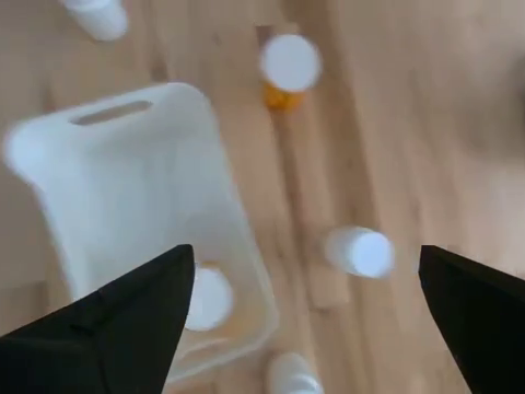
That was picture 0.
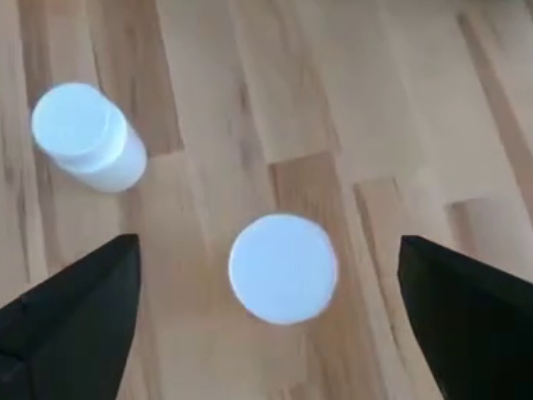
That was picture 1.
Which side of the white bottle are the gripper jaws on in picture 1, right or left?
Right
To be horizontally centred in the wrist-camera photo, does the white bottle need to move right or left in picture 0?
Left
